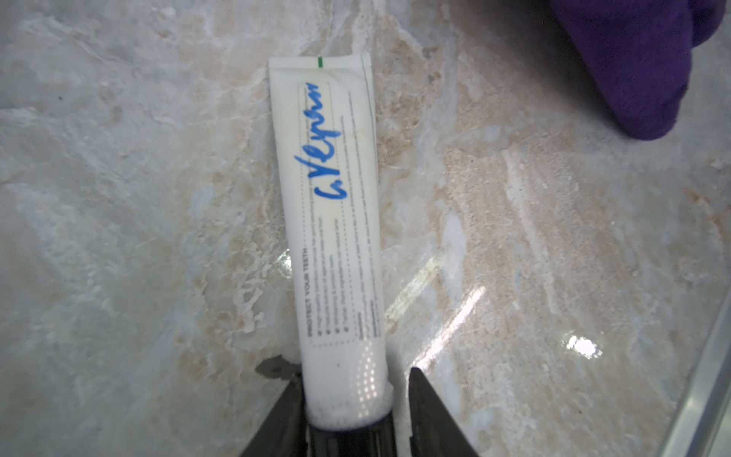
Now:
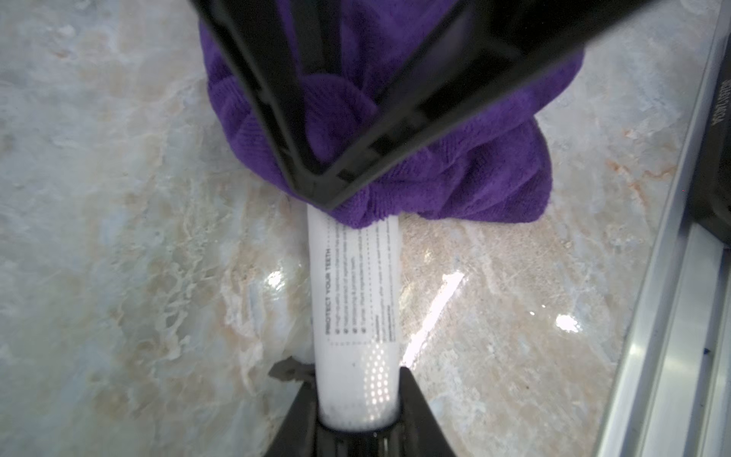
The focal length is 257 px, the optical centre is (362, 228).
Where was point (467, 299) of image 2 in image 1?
[526, 315]
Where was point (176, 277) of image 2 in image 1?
[254, 257]
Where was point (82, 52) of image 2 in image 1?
[181, 34]
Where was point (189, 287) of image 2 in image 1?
[265, 268]
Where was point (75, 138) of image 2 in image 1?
[172, 115]
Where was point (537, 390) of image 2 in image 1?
[589, 417]
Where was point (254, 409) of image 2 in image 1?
hidden
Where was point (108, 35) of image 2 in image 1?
[204, 19]
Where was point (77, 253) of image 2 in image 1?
[169, 223]
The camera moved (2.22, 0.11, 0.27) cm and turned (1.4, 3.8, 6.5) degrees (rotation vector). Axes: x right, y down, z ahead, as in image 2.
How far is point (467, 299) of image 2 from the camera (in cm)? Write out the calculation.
In image 1: (526, 315)
Lens distortion: small
With the camera's turn undone = (526, 315) rotated by (-1.4, -3.8, -6.5) degrees = (513, 301)
Disparity in x = 513 - 467 = 46 px
Pixels from centre = 513 - 362 = 151 px
Depth = (focal length * move right - pixels from centre * move ahead) / disparity = (257 * 2.22 - 151 * 0.27) / 46 = (570.54 - 40.77) / 46 = 529.77 / 46 = 11.5 cm
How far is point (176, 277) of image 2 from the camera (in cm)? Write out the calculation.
In image 1: (254, 257)
Lens distortion: small
With the camera's turn undone = (254, 257) rotated by (-1.4, -3.8, -6.5) degrees = (237, 278)
Disparity in x = 237 - 176 = 61 px
Pixels from centre = 237 - 362 = -125 px
Depth = (focal length * move right - pixels from centre * move ahead) / disparity = (257 * 2.22 - (-125) * 0.27) / 61 = (570.54 - (-33.75)) / 61 = 604.29 / 61 = 9.9 cm
